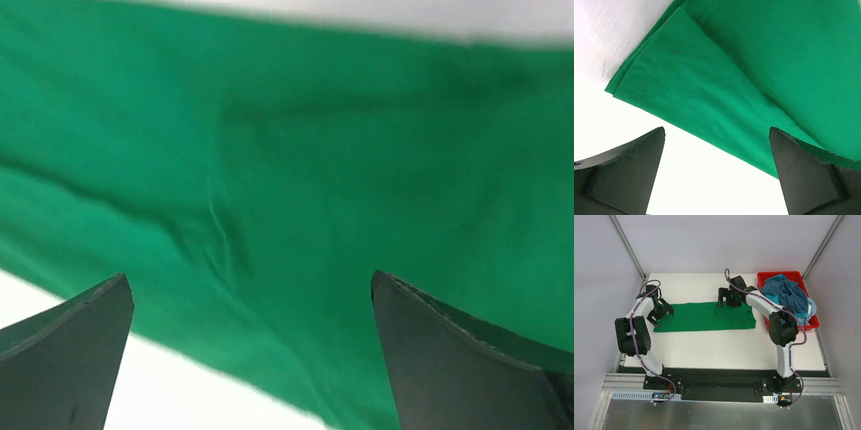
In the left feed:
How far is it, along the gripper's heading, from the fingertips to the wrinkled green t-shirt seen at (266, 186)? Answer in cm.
8.5 centimetres in the pointing direction.
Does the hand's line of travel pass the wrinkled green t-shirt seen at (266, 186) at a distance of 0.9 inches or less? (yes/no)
no
